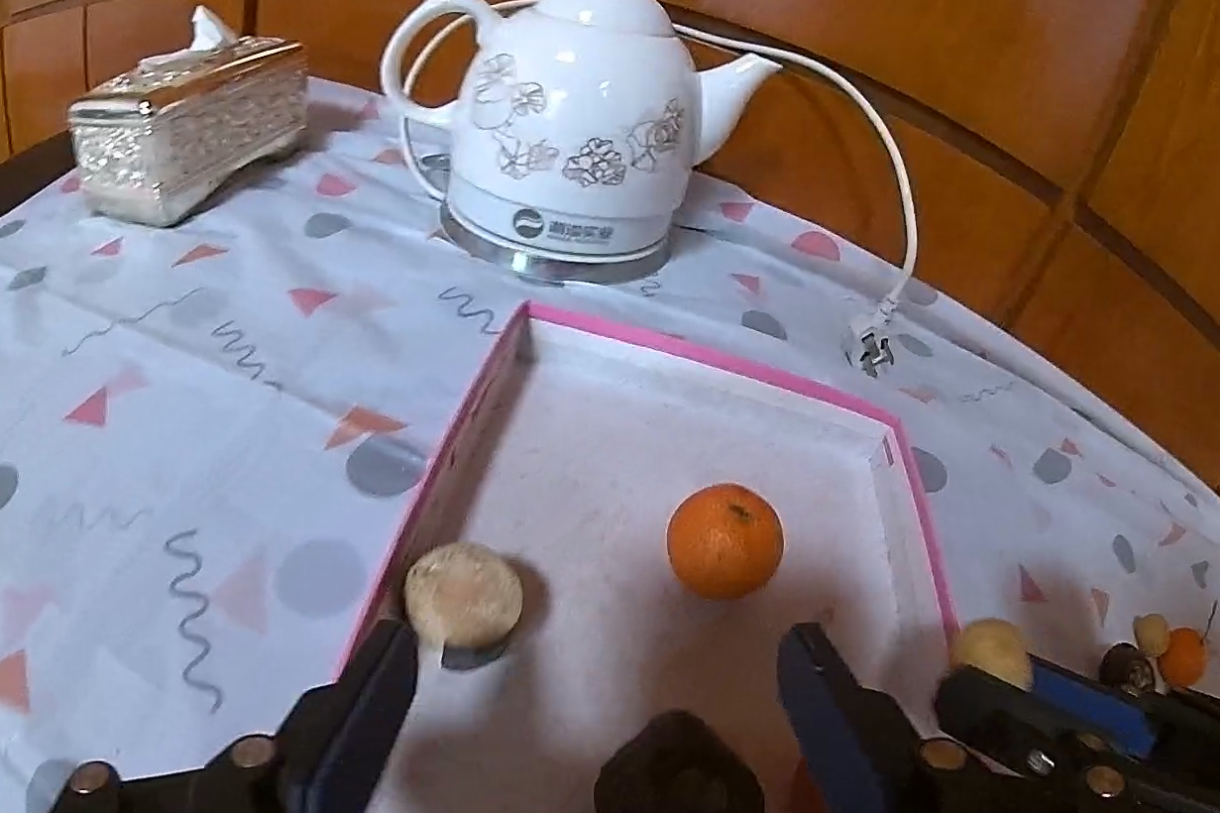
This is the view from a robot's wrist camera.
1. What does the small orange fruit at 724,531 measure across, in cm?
I'd estimate 3.9 cm.
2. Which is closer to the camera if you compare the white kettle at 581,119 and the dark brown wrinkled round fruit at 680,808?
The dark brown wrinkled round fruit, I think.
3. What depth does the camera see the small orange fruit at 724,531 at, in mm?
Somewhere near 190 mm.
